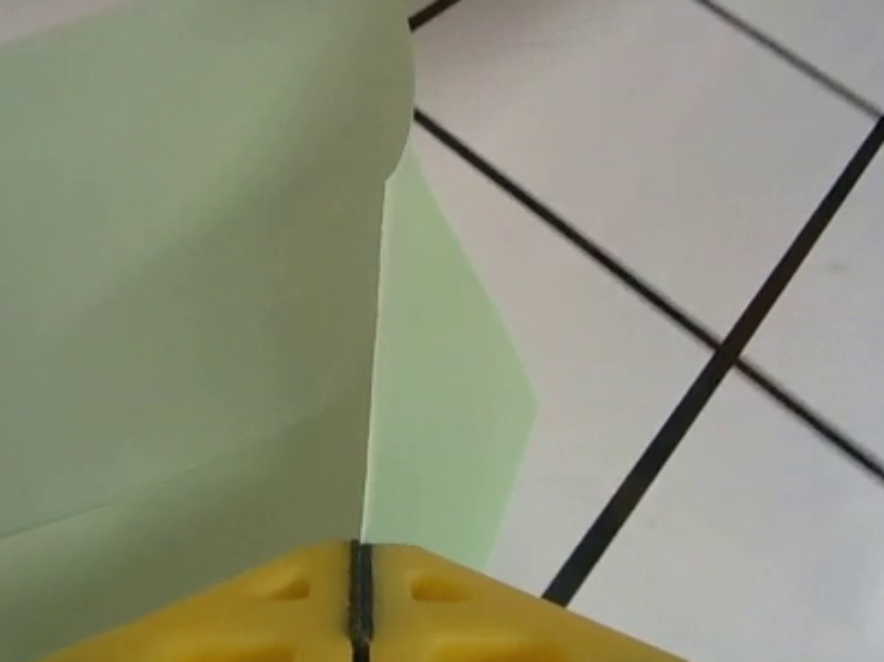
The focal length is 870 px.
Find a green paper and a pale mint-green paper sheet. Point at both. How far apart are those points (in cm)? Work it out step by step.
Green paper: pixel (454, 396), depth: about 15.4 cm
Pale mint-green paper sheet: pixel (161, 229), depth: about 16.1 cm
Difference across the image: about 6.1 cm
Depth difference = 16.1 - 15.4 = 0.7 cm
Total distance = sqrt(difference across the image^2 + depth difference^2) = sqrt(6.1^2 + 0.7^2) = 6.1 cm
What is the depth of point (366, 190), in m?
0.178
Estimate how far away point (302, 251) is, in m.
0.166
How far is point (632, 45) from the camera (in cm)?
22.0
